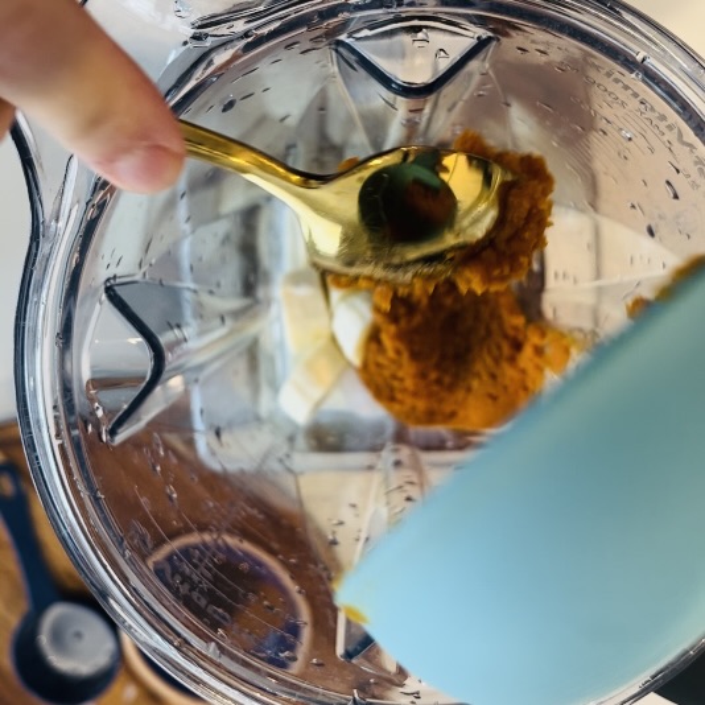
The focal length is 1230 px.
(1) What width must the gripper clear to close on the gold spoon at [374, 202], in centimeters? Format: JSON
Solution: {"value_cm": 3.0}
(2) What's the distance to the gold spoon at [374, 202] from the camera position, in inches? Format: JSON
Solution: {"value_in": 11.5}
